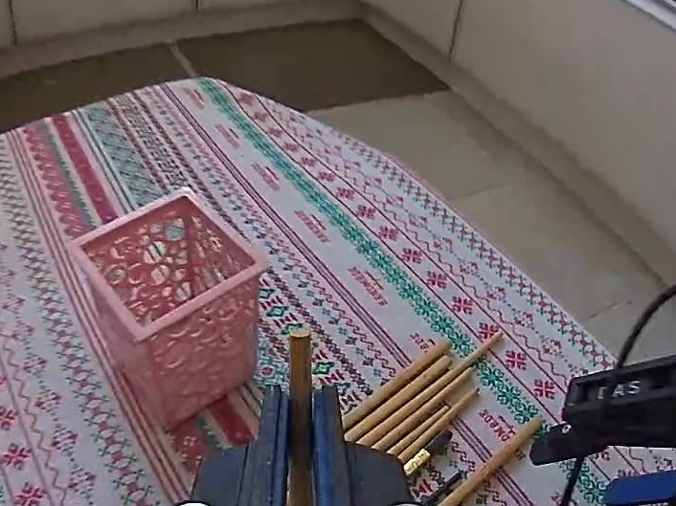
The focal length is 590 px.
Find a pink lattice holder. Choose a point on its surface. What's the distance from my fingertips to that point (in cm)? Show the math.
Where the fingertips would meet: pixel (303, 415), depth ~ 13.1 cm
Pink lattice holder: pixel (173, 279), depth ~ 33.3 cm
Ahead = object depth - fingertip depth = 33.3 - 13.1 = 20.2 cm
Right of the fingertips ~ -7.4 cm
Down from the fingertips ~ -2.4 cm
Straight-line distance = sqrt(ahead**2 + right**2 + down**2) = sqrt(20.2**2 + (-7.4)**2 + (-2.4)**2) = 21.6 cm
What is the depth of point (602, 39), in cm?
76.3
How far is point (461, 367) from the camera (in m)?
0.363
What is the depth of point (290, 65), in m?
1.208
